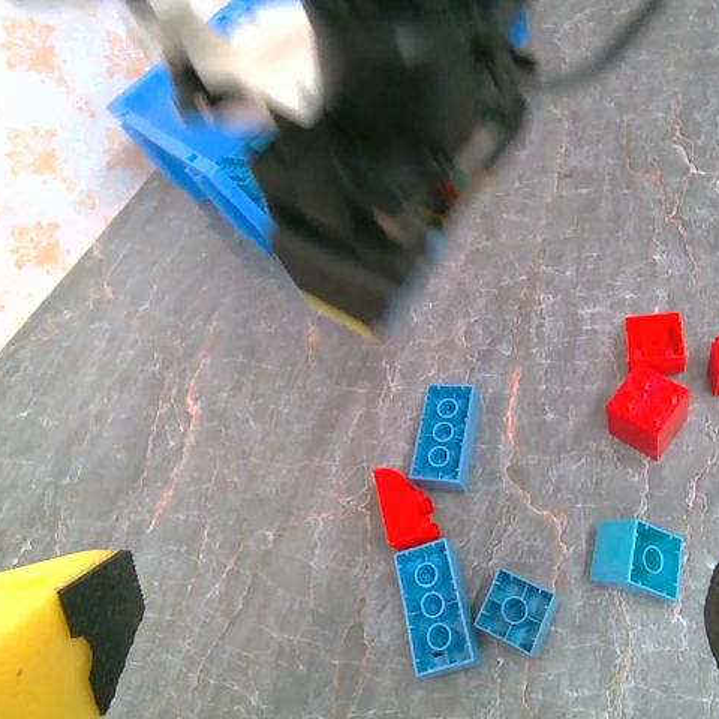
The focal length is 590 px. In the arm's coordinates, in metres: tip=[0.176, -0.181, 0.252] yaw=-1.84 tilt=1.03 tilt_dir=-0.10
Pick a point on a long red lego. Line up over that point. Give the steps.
Long red lego: at (405, 505)
Spot straight below the gripper: (572, 677)
Error right in the picture ≈ -0.079 m
Error up in the picture ≈ 0.087 m
Picture right, in the arm's axes = (cos(yaw), sin(yaw)) = (cos(-1.84), sin(-1.84)) = (-0.266, -0.964)
Picture up, in the arm's axes = (-sin(yaw), cos(yaw)) = (0.964, -0.266)
Move = error right × picture right + error up × picture up = -0.079 × (-0.266, -0.964) + 0.087 × (0.964, -0.266) = (0.105, 0.053) m
Goal = tip + move = (0.176, -0.181) + (0.105, 0.053) = (0.281, -0.128) m
Length of the move = √(0.105² + 0.053²) = 0.118 m
Lined up before moving (within 0.02 m)? 0.118 ≥ 0.02, so no
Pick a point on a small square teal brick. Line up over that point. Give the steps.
Small square teal brick: at (638, 557)
Spot straight below the gripper: (572, 677)
Error right in the picture ≈ 0.041 m
Error up in the picture ≈ 0.050 m
Picture right, in the arm's axes = (cos(yaw), sin(yaw)) = (cos(-1.84), sin(-1.84)) = (-0.266, -0.964)
Picture up, in the arm's axes = (-sin(yaw), cos(yaw)) = (0.964, -0.266)
Move = error right × picture right + error up × picture up = 0.041 × (-0.266, -0.964) + 0.050 × (0.964, -0.266) = (0.037, -0.053) m
Goal = tip + move = (0.176, -0.181) + (0.037, -0.053) = (0.213, -0.234) m
Length of the move = √(0.037² + (-0.053)²) = 0.065 m
Lined up before moving (within 0.02 m)? 0.065 ≥ 0.02, so no
